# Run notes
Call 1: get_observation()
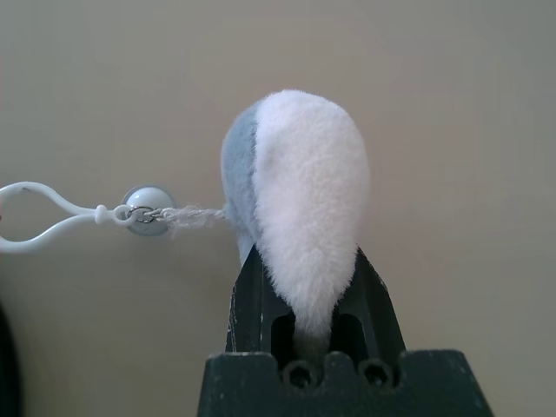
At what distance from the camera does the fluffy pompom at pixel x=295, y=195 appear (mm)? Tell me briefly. Somewhere near 90 millimeters.
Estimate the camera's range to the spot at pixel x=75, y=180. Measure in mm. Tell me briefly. The camera is 142 millimeters from the spot at pixel x=75, y=180.
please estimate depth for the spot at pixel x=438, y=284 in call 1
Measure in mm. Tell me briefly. 192 millimeters or so.
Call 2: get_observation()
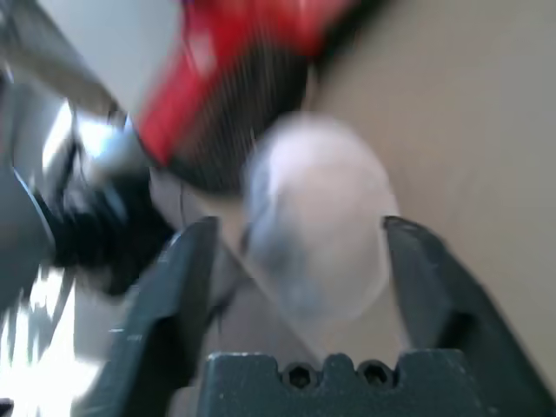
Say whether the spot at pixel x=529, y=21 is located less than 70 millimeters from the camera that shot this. nope
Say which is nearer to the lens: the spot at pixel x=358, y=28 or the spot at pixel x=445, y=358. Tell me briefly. The spot at pixel x=445, y=358, it seems.
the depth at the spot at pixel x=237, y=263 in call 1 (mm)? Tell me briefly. Depth: 154 millimeters.
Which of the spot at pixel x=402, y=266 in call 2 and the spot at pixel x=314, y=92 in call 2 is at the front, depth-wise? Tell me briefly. the spot at pixel x=402, y=266 in call 2
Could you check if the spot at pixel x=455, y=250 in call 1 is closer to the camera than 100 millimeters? nope
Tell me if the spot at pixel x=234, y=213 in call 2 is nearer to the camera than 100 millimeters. nope
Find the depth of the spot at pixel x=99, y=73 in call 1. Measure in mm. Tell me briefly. I'd say 165 millimeters.
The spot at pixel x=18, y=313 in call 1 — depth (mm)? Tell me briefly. Maybe 118 millimeters.
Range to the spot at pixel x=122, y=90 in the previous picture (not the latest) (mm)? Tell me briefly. Depth: 166 millimeters.
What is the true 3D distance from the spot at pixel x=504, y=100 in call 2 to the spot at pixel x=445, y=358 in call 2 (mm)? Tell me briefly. Approximately 137 millimeters.
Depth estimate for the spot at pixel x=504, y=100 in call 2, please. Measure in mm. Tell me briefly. It's about 153 millimeters away.
